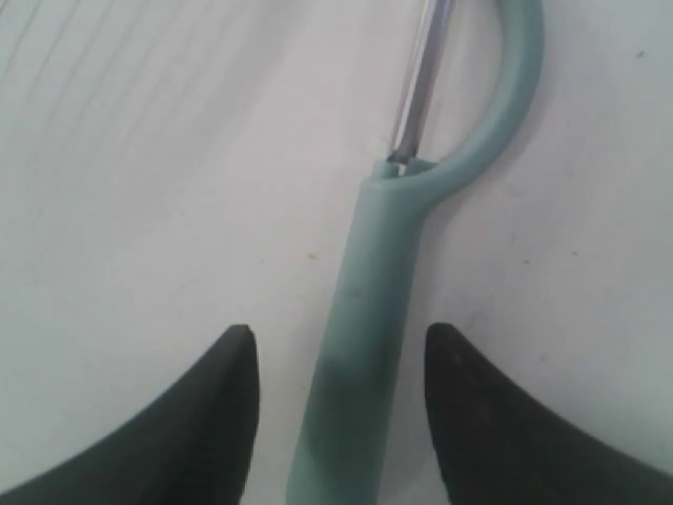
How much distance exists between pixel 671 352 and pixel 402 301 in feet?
0.260

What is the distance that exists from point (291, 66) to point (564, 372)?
11.3cm

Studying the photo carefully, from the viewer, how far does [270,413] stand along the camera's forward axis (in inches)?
5.99

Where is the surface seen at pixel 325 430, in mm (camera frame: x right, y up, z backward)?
(-3, -51, -133)

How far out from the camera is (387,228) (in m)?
0.132

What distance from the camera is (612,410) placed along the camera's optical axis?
15.0cm

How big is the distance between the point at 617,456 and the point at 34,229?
0.143 metres

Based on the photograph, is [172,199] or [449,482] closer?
[449,482]

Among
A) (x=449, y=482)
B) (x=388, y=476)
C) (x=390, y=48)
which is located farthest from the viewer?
(x=388, y=476)

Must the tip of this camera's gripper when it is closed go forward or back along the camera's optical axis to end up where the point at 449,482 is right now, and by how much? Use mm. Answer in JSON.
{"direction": "back", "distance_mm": 21}

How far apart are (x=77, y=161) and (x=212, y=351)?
69 mm

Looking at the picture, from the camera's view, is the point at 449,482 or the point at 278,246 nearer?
the point at 449,482

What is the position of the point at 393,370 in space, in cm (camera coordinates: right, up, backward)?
(1.5, -3.7, -13.7)

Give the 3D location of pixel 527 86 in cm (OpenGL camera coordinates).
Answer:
(4.8, 3.6, -13.1)

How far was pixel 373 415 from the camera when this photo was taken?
0.438ft

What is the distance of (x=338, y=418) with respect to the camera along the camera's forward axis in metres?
0.132

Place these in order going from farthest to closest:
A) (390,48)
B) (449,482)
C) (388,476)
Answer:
(388,476), (390,48), (449,482)

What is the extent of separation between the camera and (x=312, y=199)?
13.9 cm

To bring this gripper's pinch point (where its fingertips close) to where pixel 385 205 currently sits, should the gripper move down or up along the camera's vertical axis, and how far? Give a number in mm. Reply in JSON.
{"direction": "up", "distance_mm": 38}

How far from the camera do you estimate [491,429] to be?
0.074 metres

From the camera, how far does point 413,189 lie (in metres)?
0.132

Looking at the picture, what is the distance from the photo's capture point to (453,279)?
14.3 cm

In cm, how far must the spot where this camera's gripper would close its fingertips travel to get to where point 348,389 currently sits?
1.5

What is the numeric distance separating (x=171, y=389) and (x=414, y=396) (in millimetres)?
81

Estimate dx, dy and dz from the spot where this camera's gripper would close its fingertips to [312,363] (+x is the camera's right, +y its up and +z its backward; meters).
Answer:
(-0.006, -0.006, -0.029)

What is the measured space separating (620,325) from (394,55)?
0.317 feet
